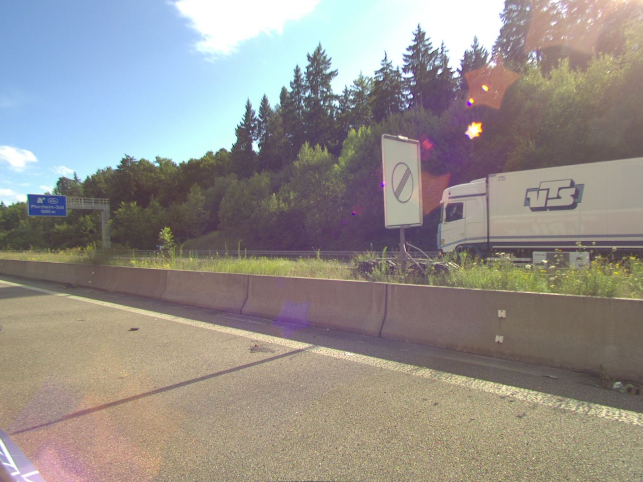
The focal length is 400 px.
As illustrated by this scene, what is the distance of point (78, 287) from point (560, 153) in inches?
962

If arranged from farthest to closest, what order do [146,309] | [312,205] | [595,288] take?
[312,205] > [146,309] > [595,288]

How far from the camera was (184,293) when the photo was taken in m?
10.3

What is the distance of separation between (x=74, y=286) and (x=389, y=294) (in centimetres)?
1317

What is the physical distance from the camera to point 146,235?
57.0m

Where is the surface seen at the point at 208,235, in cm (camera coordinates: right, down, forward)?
(-1571, -67, 5540)

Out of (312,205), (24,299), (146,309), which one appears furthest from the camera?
(312,205)

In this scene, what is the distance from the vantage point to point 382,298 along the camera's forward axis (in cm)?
657

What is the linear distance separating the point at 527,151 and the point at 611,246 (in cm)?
1084

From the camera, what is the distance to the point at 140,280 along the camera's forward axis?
11.9 meters

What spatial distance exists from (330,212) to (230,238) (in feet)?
47.9

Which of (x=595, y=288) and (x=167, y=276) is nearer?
(x=595, y=288)

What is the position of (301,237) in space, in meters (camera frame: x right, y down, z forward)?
(-2.01, -0.32, 39.40)

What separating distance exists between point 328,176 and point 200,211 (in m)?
23.7

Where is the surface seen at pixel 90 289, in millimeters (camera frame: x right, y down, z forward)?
(-8185, 1676, 14091)

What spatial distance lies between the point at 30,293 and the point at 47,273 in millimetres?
4954

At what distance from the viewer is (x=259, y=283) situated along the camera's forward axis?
849 cm

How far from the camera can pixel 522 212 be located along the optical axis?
617 inches

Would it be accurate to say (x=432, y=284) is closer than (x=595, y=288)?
No

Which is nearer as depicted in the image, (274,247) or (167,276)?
(167,276)

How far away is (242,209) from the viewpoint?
47.2m

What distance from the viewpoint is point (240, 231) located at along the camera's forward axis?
152 feet

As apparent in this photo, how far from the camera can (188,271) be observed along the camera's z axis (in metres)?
11.1
